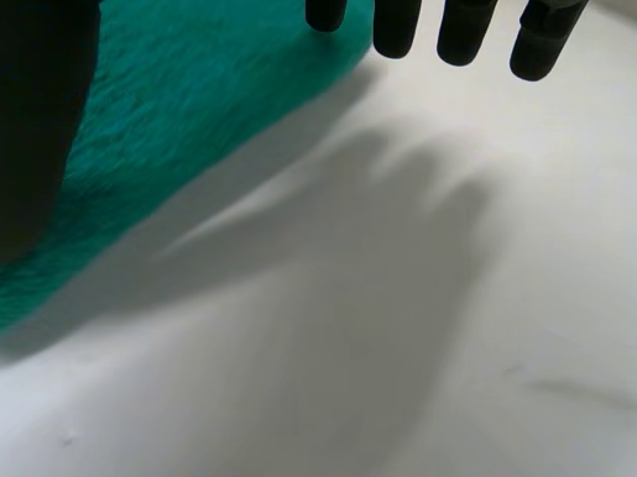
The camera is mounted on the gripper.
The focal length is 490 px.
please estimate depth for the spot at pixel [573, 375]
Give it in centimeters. Around 14.5cm.
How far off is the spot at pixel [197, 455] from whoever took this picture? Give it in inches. I'd estimate 4.2in.
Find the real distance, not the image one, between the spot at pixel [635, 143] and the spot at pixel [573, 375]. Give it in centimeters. I get 19.0cm.
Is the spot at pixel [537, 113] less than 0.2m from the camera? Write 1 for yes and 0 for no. 0
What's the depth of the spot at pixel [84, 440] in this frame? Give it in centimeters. The depth is 10.3cm.
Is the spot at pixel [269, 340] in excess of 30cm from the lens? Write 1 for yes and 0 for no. 0
